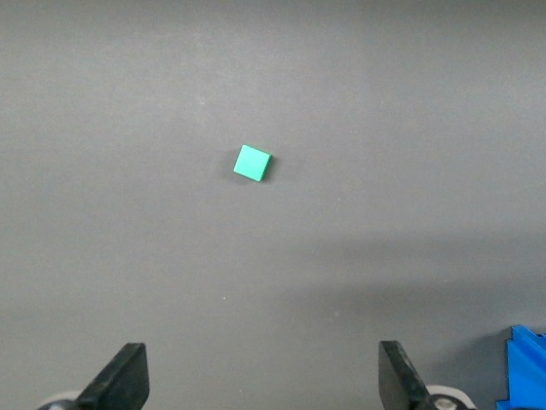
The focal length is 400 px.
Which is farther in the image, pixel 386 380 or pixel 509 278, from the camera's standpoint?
pixel 509 278

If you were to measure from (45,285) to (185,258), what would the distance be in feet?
0.679

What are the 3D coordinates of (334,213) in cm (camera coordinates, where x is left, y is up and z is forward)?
(-8.2, -1.1, 53.3)

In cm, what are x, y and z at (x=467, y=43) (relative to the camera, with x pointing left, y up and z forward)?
(-24.6, 20.4, 49.6)

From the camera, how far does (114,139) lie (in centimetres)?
54.0

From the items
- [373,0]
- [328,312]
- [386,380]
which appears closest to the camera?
[386,380]

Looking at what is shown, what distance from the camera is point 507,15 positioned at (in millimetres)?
489

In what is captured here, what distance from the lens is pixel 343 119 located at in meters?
0.518

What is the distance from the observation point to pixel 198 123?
530mm

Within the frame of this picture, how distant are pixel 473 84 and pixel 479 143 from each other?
0.075m

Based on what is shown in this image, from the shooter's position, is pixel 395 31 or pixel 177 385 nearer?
pixel 395 31

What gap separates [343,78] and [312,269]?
256mm

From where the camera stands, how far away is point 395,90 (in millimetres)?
509

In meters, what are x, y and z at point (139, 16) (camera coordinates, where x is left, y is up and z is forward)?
(0.170, 0.239, 0.519)

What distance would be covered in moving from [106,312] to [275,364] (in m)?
0.254

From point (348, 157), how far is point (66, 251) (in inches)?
16.17

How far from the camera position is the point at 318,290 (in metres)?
0.548

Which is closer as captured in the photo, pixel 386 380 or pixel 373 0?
pixel 386 380

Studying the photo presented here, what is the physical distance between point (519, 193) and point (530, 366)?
0.221 metres

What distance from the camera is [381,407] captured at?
563 mm

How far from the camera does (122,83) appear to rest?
20.87 inches

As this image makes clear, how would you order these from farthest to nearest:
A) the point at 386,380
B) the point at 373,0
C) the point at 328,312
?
the point at 328,312
the point at 373,0
the point at 386,380

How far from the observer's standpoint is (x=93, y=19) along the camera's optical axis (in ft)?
1.714
